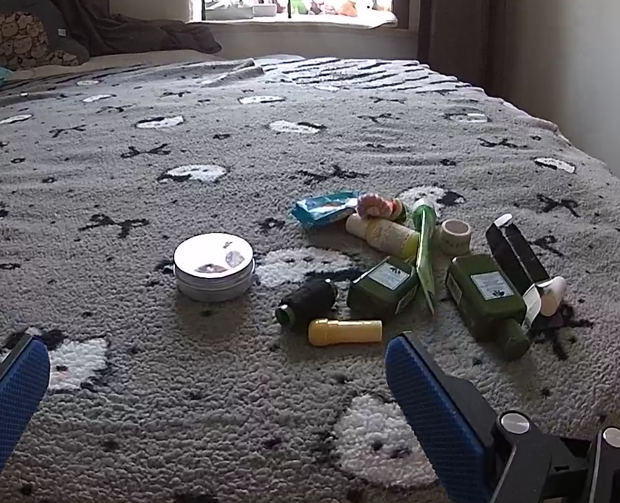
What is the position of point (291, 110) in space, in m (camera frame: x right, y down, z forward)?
(-0.031, -0.274, 0.780)

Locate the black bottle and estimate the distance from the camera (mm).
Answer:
(307, 301), 319 mm

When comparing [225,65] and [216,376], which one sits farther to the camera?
[225,65]

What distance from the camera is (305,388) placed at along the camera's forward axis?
0.272 metres

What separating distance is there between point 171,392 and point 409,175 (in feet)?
1.432

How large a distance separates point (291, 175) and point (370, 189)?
107 mm

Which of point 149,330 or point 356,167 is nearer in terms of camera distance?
point 149,330

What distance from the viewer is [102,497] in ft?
0.638

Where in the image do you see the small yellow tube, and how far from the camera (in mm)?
[344,331], 309 mm

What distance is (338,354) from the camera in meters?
0.303

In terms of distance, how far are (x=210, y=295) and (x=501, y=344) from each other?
24.0 cm

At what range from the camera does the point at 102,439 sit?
22.1cm

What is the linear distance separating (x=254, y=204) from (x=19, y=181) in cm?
37.9

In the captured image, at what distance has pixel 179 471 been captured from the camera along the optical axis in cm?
21.7

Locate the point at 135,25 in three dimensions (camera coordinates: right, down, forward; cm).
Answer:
(-70.2, -95.8, 144.2)

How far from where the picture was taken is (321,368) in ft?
0.953

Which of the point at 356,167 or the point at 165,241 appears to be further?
the point at 356,167

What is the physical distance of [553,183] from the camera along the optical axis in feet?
1.907

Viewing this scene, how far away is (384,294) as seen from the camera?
1.073 feet
